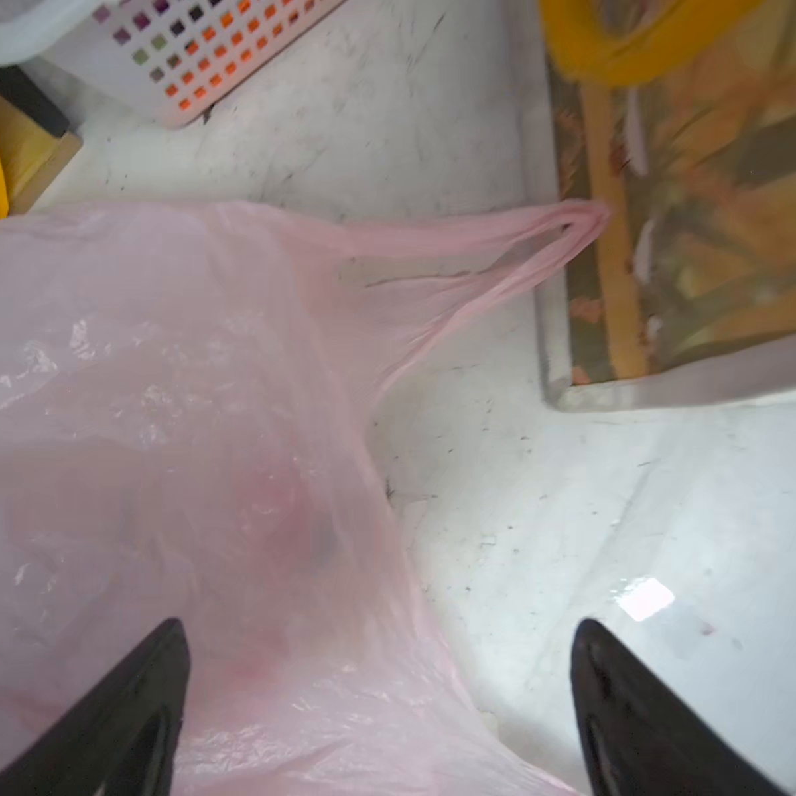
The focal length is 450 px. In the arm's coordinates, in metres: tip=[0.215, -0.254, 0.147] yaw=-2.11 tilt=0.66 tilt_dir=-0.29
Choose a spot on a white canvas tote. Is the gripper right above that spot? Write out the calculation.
White canvas tote: at (724, 365)
Going straight down, the gripper lands at: (429, 552)
Error right in the picture ≈ 0.092 m
Error up in the picture ≈ 0.062 m
Picture right, in the arm's axes = (cos(yaw), sin(yaw)) = (cos(-2.11), sin(-2.11)) = (-0.513, -0.858)
Picture up, in the arm's axes = (-sin(yaw), cos(yaw)) = (0.858, -0.513)
Move = error right × picture right + error up × picture up = 0.092 × (-0.513, -0.858) + 0.062 × (0.858, -0.513) = (0.006, -0.111) m
New position = tip + move = (0.215, -0.254) + (0.006, -0.111) = (0.221, -0.365) m
Distance to move = √(0.006² + (-0.111)²) = 0.111 m
Lined up (within 0.02 m)? 0.111 ≥ 0.02, so no
